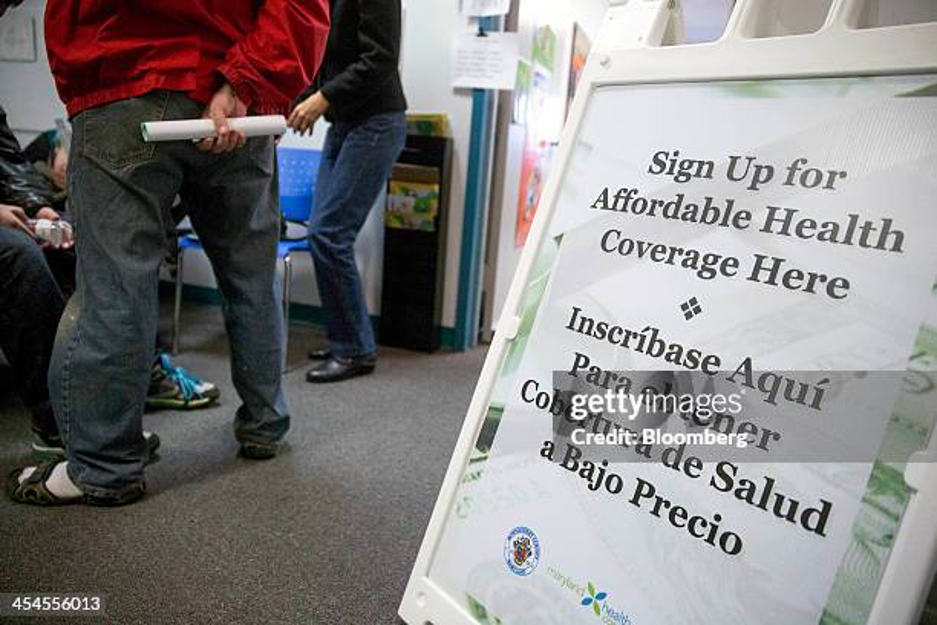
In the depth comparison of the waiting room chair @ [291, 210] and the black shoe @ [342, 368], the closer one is the black shoe.
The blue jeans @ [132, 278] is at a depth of 1.64 metres.
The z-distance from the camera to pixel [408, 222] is 3.02 metres.
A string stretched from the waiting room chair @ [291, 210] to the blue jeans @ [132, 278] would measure 1.48 metres.
